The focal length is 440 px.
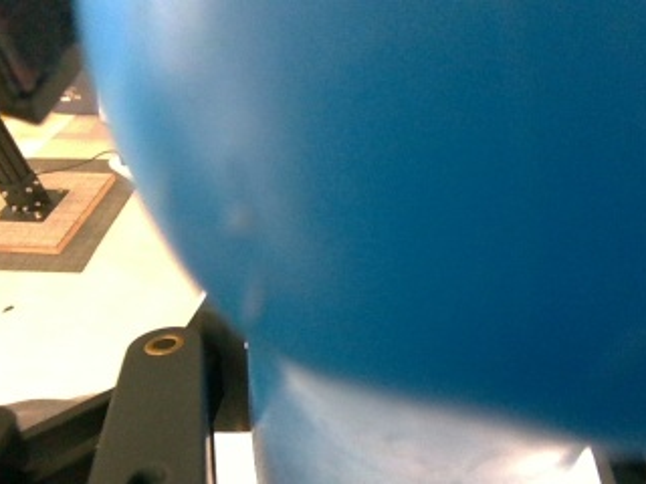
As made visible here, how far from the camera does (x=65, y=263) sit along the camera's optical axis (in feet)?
4.785

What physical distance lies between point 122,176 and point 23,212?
370mm

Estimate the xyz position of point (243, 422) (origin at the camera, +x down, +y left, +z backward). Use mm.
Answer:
(35, 15, -85)

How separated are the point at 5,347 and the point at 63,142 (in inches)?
45.05

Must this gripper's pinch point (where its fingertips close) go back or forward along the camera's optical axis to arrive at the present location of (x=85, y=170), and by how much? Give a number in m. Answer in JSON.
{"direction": "forward", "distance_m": 1.737}

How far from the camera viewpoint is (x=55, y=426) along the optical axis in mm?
69

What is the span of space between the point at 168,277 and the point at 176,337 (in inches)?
55.22

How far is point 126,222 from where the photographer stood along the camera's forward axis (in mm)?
1612

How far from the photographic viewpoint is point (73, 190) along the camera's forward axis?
1745mm

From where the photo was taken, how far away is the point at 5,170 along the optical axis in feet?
5.022

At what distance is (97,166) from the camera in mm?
1875

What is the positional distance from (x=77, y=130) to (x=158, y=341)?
7.859 ft

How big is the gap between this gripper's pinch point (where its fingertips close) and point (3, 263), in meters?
1.722

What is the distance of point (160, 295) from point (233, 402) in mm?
1352

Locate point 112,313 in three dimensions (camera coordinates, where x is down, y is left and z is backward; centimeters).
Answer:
(20.8, 61.2, -129.8)

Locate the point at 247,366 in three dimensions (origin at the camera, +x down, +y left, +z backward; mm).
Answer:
(23, 14, -82)

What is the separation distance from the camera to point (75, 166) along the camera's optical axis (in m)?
1.875

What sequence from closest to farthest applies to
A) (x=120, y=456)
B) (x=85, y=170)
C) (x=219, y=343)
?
(x=120, y=456), (x=219, y=343), (x=85, y=170)

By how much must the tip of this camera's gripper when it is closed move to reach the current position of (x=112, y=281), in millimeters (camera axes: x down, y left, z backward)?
(116, 671, -1282)

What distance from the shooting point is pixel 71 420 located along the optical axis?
0.231 ft

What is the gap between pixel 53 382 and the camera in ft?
3.738

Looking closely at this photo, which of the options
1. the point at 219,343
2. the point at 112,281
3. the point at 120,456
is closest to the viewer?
the point at 120,456

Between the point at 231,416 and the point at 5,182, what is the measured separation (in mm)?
1843

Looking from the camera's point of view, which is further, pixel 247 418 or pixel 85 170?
pixel 85 170
